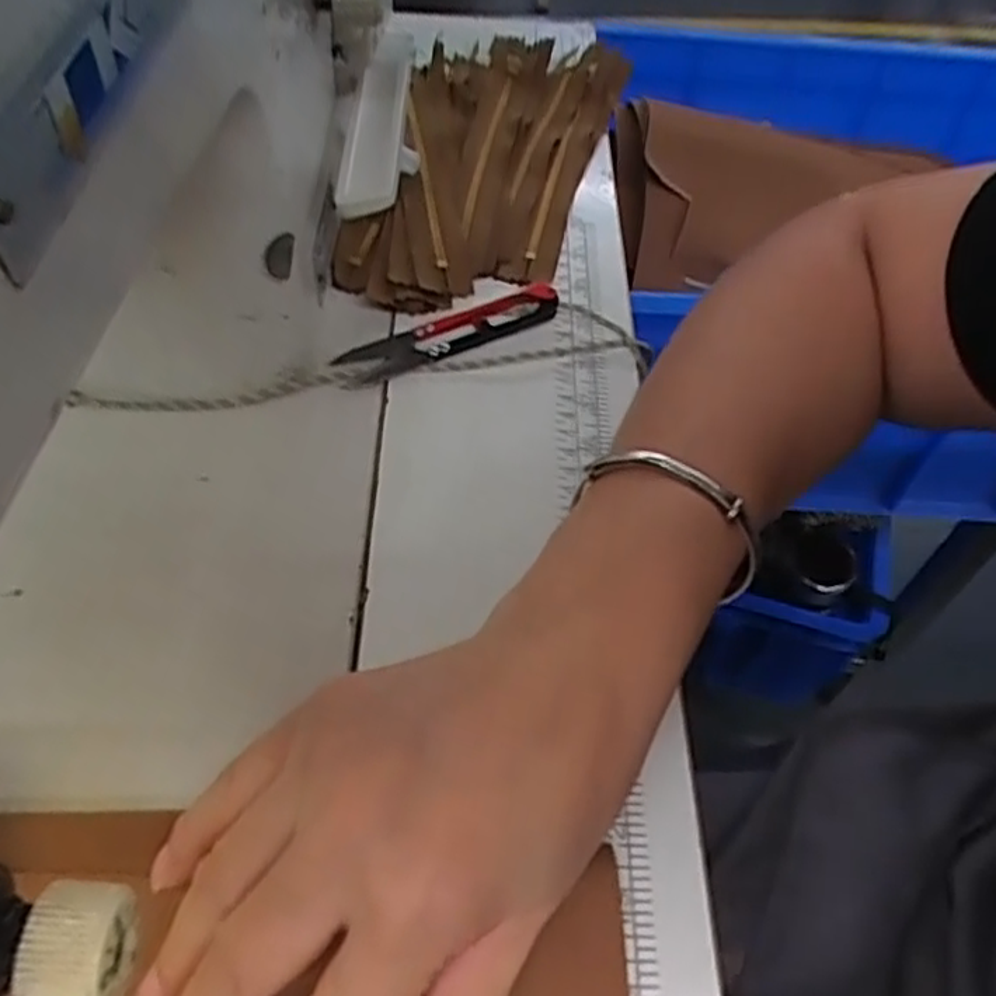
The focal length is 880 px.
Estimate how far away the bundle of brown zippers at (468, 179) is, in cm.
46.4
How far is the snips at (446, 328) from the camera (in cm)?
39.0
